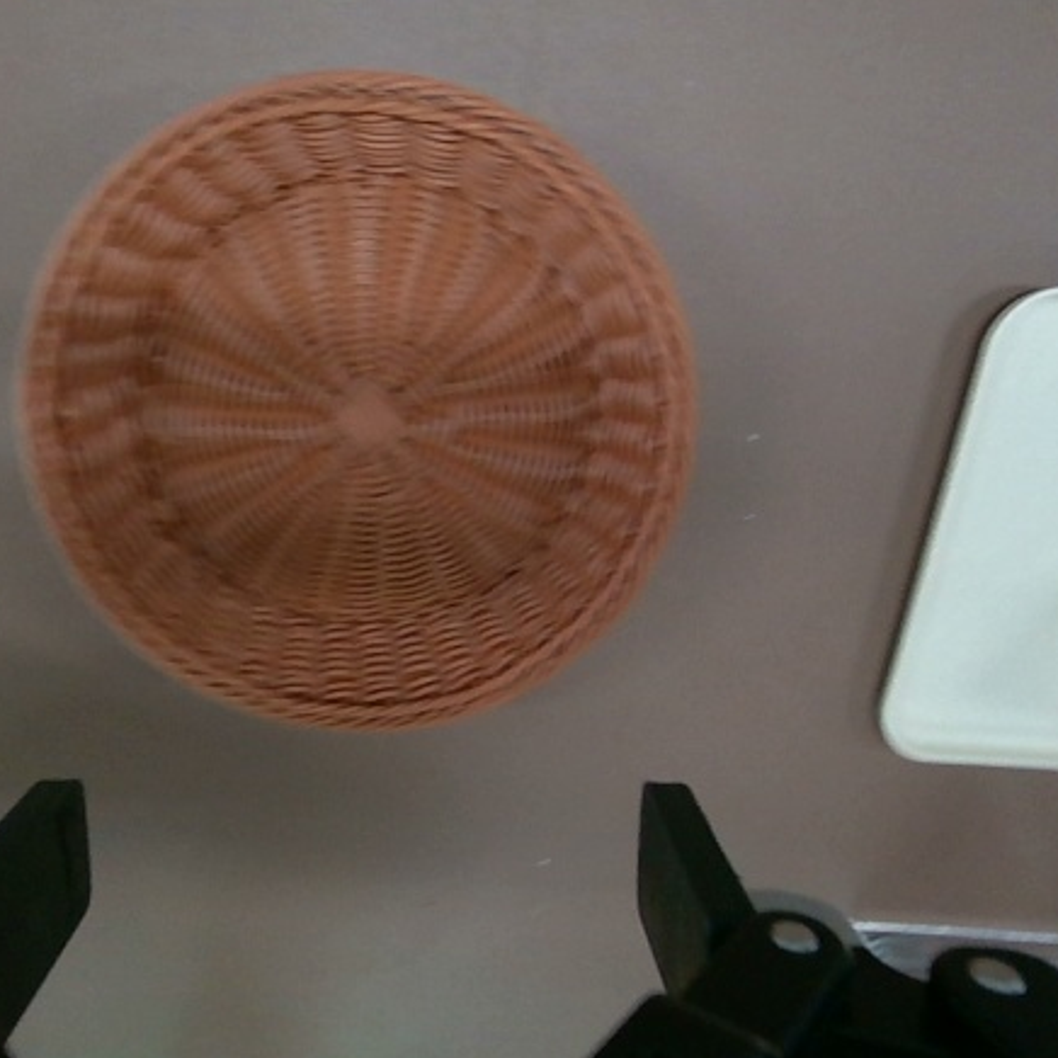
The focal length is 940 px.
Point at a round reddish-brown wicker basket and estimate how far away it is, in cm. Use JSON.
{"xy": [355, 384], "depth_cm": 44.4}
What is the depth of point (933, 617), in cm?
51.1
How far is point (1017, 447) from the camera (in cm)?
48.3
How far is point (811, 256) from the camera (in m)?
0.451
